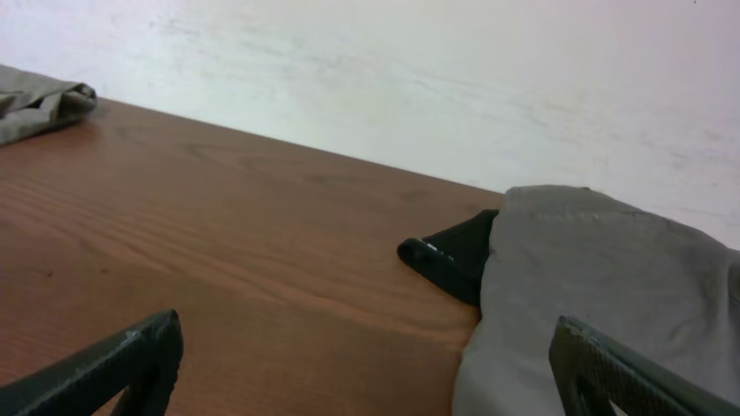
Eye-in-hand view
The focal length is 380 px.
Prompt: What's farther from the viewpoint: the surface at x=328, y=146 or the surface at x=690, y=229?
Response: the surface at x=328, y=146

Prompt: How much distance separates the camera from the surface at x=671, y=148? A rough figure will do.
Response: about 54 cm

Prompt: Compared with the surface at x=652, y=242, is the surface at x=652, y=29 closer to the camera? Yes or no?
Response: no

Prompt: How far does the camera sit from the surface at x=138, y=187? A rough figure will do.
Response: about 44 cm

